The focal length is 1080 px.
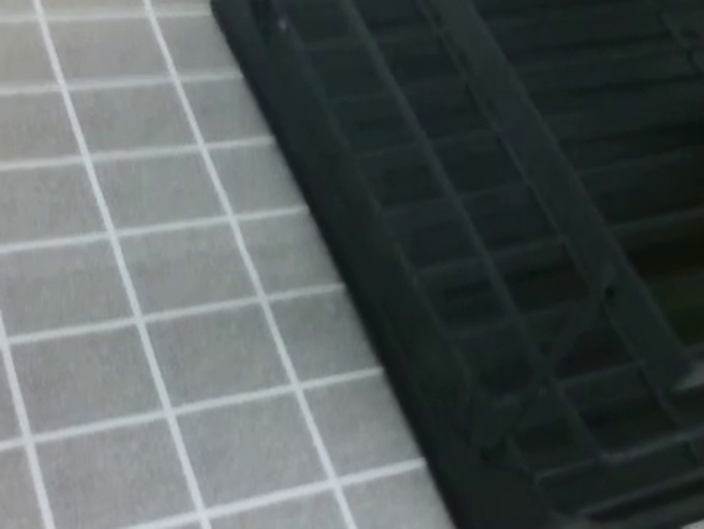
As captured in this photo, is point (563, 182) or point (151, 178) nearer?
point (563, 182)

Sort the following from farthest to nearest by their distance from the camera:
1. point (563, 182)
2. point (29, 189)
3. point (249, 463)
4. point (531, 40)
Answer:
point (531, 40)
point (29, 189)
point (249, 463)
point (563, 182)

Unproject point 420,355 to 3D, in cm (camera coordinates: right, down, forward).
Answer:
(2.5, 3.3, 39.0)

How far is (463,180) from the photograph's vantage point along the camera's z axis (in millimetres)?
456

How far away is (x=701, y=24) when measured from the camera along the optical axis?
22.20 inches

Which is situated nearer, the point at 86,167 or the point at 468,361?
the point at 468,361

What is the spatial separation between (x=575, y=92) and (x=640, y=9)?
81 mm

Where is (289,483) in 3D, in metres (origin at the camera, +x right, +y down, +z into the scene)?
(-0.021, 0.075, 0.368)

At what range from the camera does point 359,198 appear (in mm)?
422

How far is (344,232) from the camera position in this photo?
0.426 meters

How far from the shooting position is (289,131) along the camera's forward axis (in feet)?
1.506

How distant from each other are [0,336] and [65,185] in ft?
0.248

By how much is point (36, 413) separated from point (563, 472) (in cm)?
17.7

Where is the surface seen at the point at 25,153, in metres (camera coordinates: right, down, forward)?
(-0.129, -0.044, 0.428)

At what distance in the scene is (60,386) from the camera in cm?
36.8

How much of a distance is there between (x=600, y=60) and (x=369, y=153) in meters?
0.151

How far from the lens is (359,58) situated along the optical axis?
1.564ft

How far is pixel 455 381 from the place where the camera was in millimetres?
377

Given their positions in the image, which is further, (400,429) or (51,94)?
(51,94)

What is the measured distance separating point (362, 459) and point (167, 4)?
24.2cm

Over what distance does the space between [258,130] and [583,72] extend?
15.9cm

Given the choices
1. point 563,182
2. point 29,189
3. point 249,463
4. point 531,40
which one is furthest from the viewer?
point 531,40

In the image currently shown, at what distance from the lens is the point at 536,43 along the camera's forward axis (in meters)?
0.525
